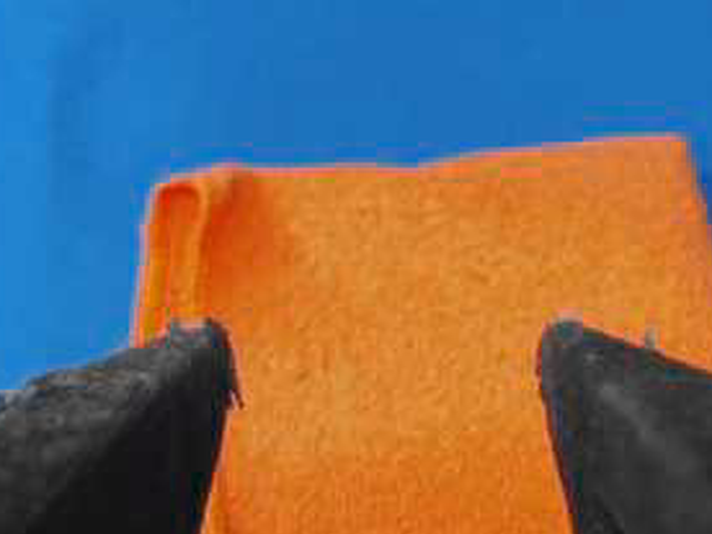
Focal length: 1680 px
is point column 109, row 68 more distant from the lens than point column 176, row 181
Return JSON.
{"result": true}
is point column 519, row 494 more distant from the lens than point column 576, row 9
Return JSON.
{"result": false}
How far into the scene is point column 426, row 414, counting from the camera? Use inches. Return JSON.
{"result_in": 15.2}
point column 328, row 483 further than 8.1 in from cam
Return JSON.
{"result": true}
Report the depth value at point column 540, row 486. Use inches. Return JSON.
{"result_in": 14.7}
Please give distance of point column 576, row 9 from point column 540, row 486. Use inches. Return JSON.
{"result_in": 7.1}
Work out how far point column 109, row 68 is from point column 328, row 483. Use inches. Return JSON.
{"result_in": 7.0}
